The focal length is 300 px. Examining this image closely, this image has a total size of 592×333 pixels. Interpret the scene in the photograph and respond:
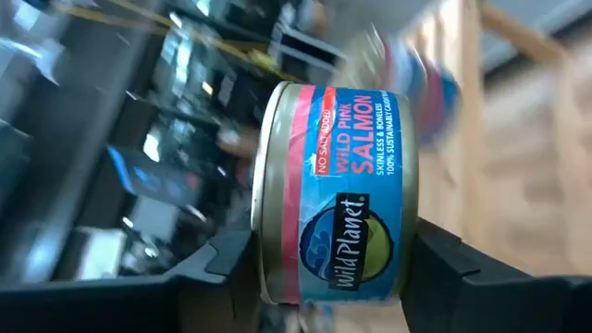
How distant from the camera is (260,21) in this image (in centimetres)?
363.1

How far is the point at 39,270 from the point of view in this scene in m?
2.68

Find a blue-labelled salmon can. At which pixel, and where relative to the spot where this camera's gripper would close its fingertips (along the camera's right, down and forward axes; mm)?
(347, 193), offset (1, -12, -32)

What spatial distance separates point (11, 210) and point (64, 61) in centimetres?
161.9

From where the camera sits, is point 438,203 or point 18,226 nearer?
point 438,203

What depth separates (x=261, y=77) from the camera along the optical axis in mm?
2488

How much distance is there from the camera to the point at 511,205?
14.36 inches

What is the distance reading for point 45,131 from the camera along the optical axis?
287.6cm

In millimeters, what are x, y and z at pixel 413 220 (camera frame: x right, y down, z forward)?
(30, 14, 80)

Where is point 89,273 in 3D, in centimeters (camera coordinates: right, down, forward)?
(-199.3, 100.0, 279.0)

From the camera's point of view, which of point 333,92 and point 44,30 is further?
point 44,30

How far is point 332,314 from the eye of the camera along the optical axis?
2.256 feet

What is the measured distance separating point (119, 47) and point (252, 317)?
3943 mm

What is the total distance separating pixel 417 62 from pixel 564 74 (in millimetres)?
224

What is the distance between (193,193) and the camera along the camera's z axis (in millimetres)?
1184

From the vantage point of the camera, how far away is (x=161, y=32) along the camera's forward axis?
3.39 metres

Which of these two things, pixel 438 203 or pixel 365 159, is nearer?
pixel 365 159

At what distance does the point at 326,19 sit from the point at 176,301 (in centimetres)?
431.0
